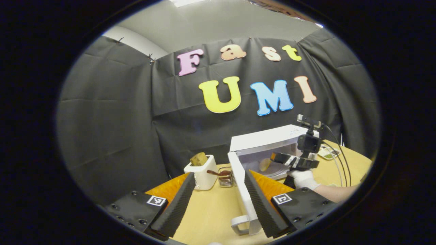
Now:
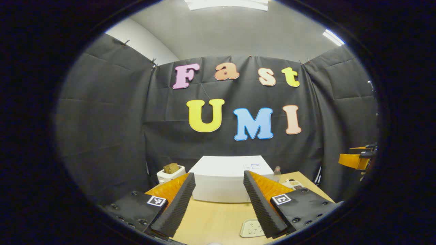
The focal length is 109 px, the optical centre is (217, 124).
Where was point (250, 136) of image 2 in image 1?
[272, 109]
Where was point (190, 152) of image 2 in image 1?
[212, 139]
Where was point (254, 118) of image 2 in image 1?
[272, 91]
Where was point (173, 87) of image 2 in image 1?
[180, 74]
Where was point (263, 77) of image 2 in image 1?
[269, 54]
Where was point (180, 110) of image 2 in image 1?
[192, 95]
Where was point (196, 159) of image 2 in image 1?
[219, 145]
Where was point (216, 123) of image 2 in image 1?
[236, 100]
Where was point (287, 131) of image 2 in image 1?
[305, 100]
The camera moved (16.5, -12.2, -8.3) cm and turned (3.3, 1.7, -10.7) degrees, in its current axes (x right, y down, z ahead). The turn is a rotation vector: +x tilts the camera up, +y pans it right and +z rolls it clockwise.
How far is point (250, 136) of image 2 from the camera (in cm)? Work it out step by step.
Same point in image 1: (272, 109)
Lens distortion: too large to triangulate
Depth by eye ≈ 91.3 cm
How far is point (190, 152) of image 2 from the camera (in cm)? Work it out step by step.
Same point in image 1: (212, 139)
Lens distortion: too large to triangulate
Depth by eye ≈ 91.7 cm
